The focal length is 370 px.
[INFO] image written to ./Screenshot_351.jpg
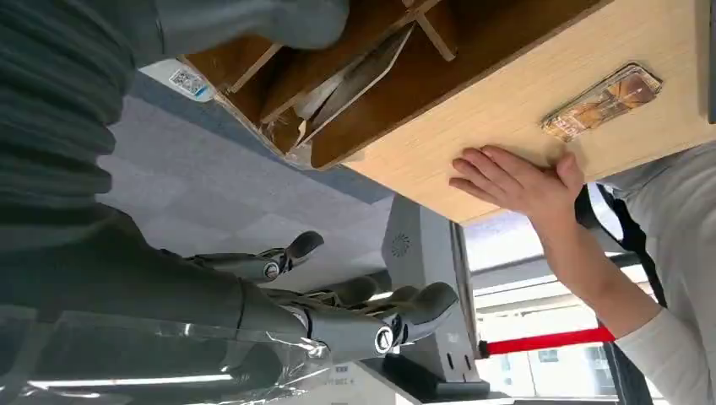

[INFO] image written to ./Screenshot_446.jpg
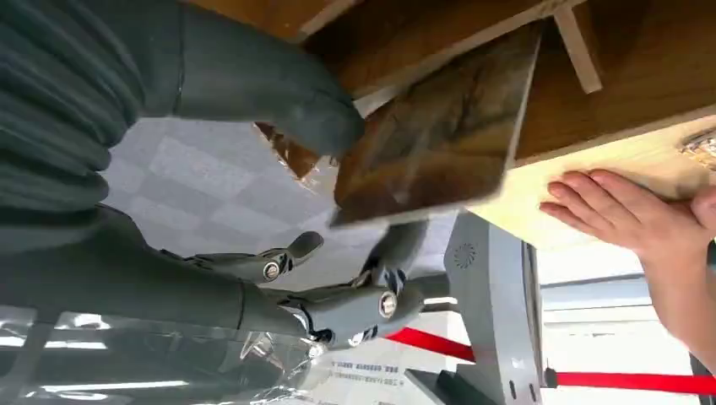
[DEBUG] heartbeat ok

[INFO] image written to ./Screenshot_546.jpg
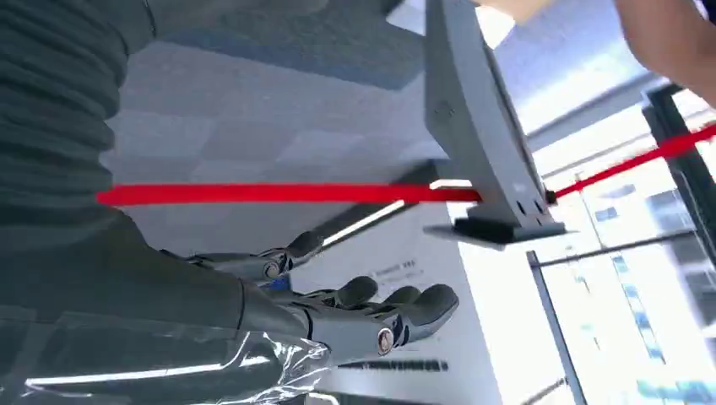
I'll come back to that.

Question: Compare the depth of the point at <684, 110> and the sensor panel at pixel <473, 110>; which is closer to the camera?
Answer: The sensor panel at pixel <473, 110>

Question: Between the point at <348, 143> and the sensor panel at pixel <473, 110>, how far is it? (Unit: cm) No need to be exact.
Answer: 141 cm

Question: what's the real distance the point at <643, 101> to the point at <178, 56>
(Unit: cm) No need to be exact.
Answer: 311 cm

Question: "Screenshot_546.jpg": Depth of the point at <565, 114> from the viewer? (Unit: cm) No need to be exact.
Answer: 291 cm

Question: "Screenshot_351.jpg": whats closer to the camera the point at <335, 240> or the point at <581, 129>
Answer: The point at <581, 129>

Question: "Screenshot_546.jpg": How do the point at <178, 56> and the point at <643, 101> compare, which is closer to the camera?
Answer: The point at <178, 56>

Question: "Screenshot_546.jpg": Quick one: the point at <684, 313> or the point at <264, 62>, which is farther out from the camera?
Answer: The point at <684, 313>

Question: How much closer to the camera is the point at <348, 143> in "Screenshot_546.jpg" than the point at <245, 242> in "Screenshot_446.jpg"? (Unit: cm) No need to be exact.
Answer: 53 cm

